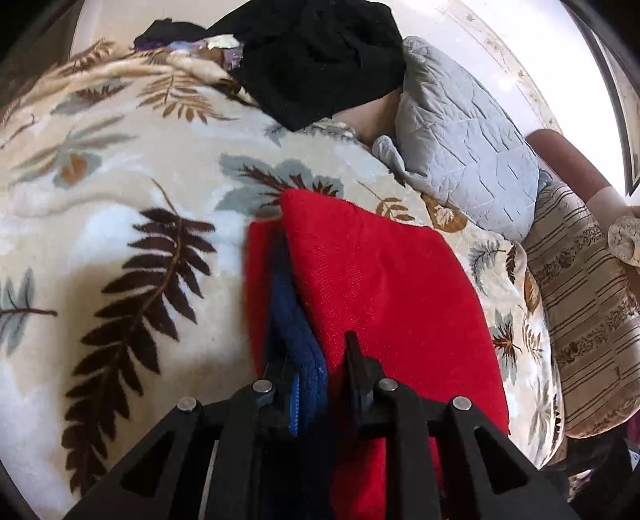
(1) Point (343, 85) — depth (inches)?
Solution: about 13.5 in
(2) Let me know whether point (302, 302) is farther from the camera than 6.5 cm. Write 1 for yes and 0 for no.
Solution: 1
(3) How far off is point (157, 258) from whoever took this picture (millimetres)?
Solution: about 126 mm
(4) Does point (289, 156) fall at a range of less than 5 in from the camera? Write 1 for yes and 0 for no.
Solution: 0
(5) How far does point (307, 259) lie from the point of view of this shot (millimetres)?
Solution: about 123 mm
